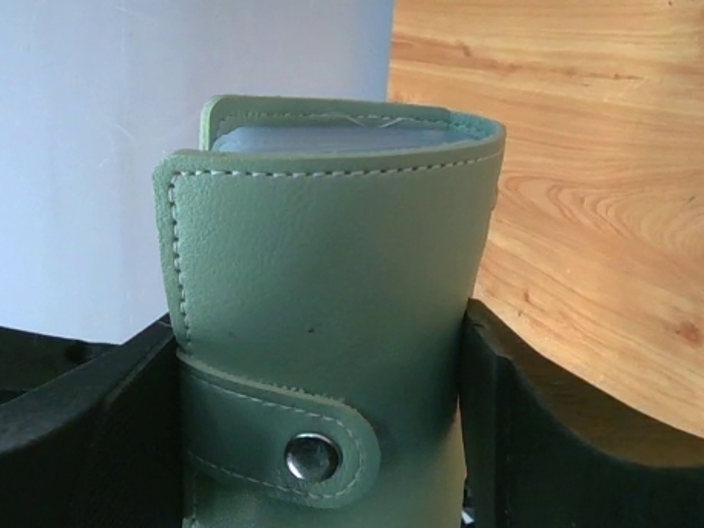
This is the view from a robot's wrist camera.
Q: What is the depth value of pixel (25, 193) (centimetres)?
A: The camera is 52.6cm from pixel (25, 193).
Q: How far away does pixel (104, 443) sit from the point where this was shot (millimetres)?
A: It's about 85mm away.
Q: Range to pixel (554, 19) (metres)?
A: Its depth is about 0.429m.
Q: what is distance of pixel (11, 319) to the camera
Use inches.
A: That's 21.8in.
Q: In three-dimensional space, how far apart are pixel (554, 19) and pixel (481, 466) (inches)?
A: Close to 15.2in.
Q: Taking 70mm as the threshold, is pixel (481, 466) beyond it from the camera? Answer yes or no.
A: Yes
